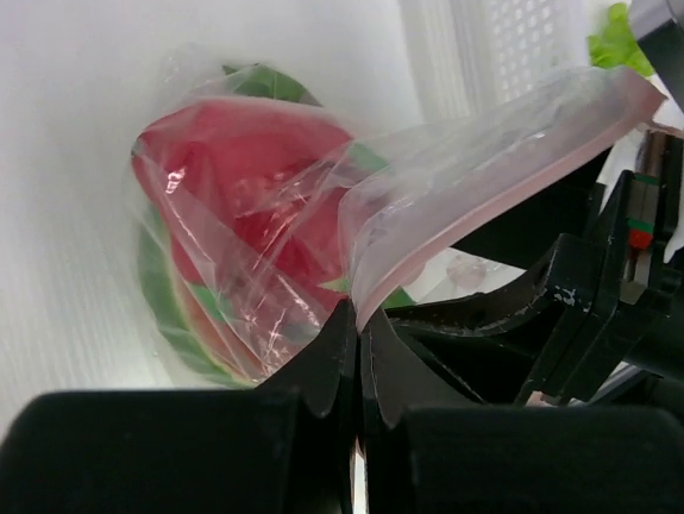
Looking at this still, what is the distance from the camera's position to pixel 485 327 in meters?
0.154

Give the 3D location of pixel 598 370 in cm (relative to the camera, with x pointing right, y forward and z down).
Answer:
(8.1, 14.3, 3.6)

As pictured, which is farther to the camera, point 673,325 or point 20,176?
point 20,176

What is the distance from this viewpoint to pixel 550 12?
0.278 m

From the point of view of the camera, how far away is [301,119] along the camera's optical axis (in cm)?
28.0

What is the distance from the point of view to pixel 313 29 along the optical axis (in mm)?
298

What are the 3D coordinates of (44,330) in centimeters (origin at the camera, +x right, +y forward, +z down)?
(-14.8, 23.4, 3.6)

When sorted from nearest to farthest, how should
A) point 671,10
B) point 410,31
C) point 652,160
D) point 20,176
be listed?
1. point 671,10
2. point 652,160
3. point 20,176
4. point 410,31

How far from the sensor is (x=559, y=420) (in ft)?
0.106

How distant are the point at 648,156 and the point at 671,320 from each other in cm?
5.6

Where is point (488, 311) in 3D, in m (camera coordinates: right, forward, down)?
(0.050, 0.157, 0.018)

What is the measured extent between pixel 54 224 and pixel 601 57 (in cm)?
42.4

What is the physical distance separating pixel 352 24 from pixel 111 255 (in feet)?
0.696

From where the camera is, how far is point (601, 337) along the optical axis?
13.2 centimetres

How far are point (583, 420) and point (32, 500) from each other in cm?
3.7

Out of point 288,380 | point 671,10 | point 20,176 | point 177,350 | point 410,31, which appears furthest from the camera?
point 410,31

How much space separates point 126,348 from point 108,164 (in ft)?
0.320

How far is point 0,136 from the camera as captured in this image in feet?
0.737

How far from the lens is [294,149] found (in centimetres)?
27.0

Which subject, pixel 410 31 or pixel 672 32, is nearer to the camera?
pixel 672 32

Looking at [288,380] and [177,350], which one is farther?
[177,350]

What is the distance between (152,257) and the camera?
0.839 ft
